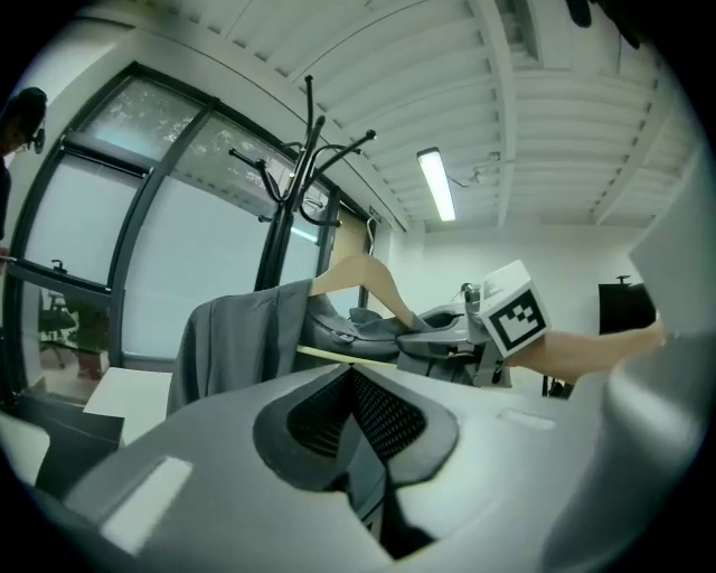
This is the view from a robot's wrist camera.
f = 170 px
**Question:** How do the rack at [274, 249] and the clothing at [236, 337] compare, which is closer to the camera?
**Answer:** clothing

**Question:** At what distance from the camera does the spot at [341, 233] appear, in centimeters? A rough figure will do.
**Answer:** 209

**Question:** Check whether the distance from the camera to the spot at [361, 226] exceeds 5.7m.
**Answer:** No.

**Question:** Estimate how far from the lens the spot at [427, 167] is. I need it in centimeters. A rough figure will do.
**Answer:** 122

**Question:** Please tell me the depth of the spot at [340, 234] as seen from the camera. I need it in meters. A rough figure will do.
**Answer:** 2.08

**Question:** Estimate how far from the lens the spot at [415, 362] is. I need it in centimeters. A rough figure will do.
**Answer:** 22

